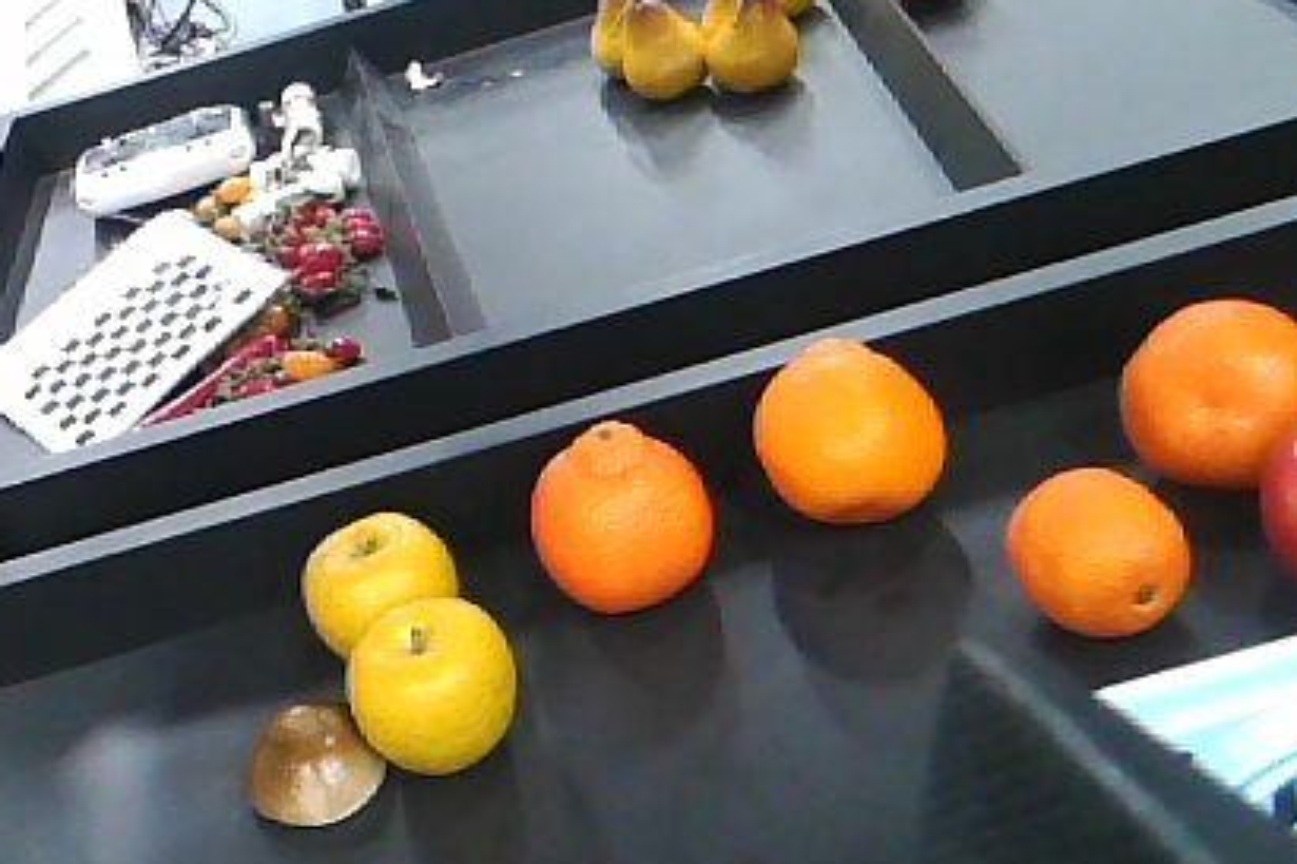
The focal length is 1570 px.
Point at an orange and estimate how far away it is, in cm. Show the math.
Location: (1228, 375)
Edges: (1149, 466), (1286, 317)
Size in the image = √((1286 - 1149)² + (466 - 317)²) = 202 px
Physical size ≈ 9.2 cm
Distance = focal length × physical size / size in the image = 1570 × 9.2 / 202 = 71.5 cm
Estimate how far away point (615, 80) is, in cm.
140.0
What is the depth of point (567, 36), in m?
1.519
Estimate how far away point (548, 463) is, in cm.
86.9
